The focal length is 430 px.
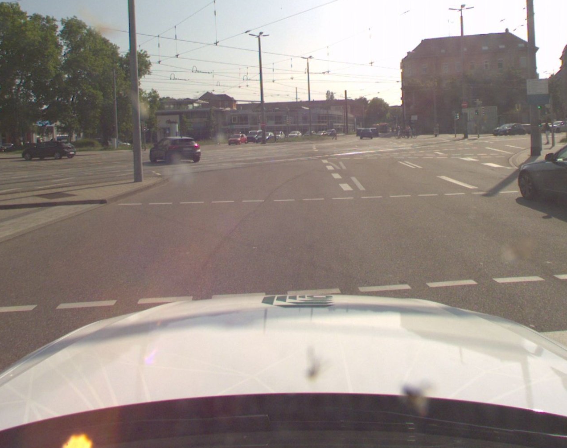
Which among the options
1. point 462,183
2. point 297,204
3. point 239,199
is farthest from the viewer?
point 462,183

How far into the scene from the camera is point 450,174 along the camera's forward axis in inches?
581

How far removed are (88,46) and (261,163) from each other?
55.3 meters

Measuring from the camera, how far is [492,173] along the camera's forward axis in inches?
582

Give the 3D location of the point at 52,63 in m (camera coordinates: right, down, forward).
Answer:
(-29.36, -19.98, 52.71)

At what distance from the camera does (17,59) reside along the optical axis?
166 ft

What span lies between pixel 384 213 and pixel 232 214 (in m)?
2.84

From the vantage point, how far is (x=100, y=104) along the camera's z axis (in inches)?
2599

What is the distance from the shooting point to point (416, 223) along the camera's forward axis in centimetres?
711

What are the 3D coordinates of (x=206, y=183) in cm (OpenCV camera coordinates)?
(-234, -125, 1338)

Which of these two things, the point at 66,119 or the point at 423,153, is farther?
the point at 66,119

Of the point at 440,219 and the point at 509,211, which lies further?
the point at 509,211

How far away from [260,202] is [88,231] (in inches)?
145

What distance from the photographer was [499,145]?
29.0 meters

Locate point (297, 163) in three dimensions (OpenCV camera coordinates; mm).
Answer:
(674, -2757, 19703)

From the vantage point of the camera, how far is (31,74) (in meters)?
54.1

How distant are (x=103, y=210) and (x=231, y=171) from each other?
829cm

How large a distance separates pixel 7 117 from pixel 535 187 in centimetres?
7494

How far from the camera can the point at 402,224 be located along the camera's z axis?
275 inches

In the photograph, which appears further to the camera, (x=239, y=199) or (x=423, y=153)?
(x=423, y=153)

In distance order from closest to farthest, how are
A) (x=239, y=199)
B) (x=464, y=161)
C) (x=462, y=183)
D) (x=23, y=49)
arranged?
(x=239, y=199) → (x=462, y=183) → (x=464, y=161) → (x=23, y=49)

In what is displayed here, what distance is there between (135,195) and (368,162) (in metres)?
11.6

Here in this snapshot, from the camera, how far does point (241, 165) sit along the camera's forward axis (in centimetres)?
1947
